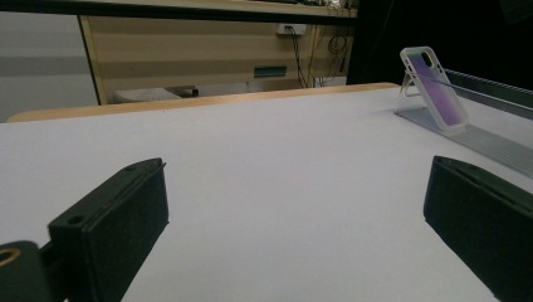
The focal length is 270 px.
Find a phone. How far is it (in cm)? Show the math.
Pixel: (424, 69)
Opposite edges: (412, 48), (457, 130)
Apparent size = √((457 − 412)² + (130 − 48)²) = 94 px
Real size ≈ 15.3 cm
Distance = focal length × real size / apparent size = 270 × 15.3 / 94 = 43.9 cm
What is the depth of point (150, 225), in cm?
8.2
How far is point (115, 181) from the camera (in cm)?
7.5
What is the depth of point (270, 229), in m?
0.214
